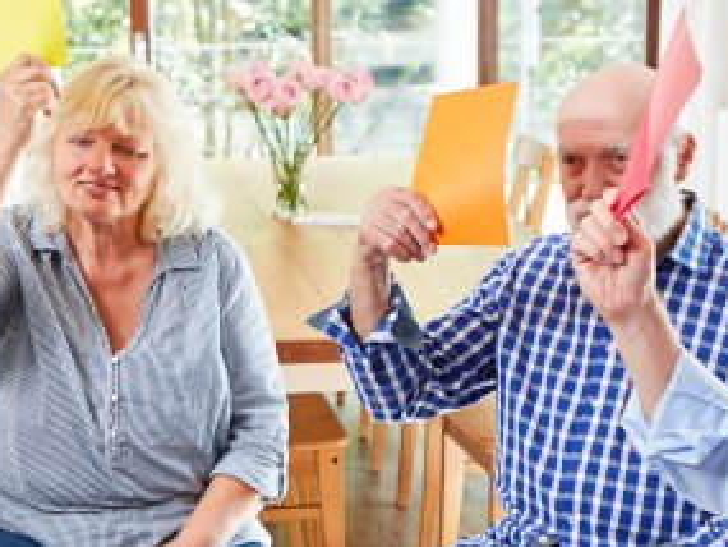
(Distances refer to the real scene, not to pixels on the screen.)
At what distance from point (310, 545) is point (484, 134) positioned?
187cm

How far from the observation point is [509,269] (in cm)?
218

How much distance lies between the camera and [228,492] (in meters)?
2.24

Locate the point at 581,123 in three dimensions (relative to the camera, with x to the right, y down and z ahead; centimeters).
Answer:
(27, -19, 214)

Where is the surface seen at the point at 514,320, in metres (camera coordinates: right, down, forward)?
(0.19, 0.06, 2.17)

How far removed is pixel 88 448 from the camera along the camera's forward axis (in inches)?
87.4

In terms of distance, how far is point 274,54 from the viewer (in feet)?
23.9

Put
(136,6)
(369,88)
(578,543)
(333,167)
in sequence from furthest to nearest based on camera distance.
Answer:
(136,6) > (333,167) > (369,88) > (578,543)

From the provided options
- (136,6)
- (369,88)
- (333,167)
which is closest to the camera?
(369,88)

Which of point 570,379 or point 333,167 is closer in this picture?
point 570,379

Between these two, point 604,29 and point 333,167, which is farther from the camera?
point 604,29

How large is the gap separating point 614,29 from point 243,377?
5.14 meters

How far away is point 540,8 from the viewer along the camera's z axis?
23.8 ft

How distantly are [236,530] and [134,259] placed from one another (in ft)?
1.30

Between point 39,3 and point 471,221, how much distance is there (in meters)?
0.63

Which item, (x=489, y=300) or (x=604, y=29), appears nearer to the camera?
(x=489, y=300)

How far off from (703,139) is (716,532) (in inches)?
170

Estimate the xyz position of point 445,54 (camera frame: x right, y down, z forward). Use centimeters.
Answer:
(35, -95, 740)

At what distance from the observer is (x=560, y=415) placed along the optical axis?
2084mm

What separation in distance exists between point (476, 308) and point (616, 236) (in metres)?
0.44

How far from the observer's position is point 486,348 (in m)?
2.25

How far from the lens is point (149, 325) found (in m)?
2.26

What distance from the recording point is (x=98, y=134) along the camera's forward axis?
2.25 meters
